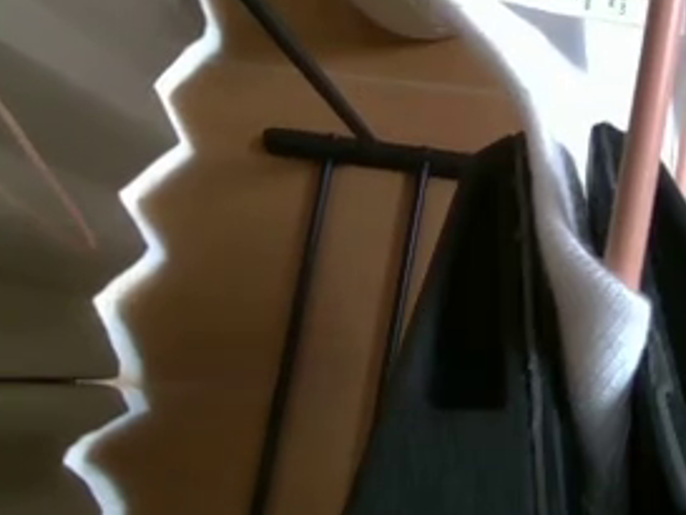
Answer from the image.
The distance between the lens and pixel (x=18, y=430) is 1.28 m.
The estimated depth of pixel (x=114, y=312) from the camera is 1.48 m.
Pixel (x=38, y=167) lies at roughly 1.24 m from the camera.
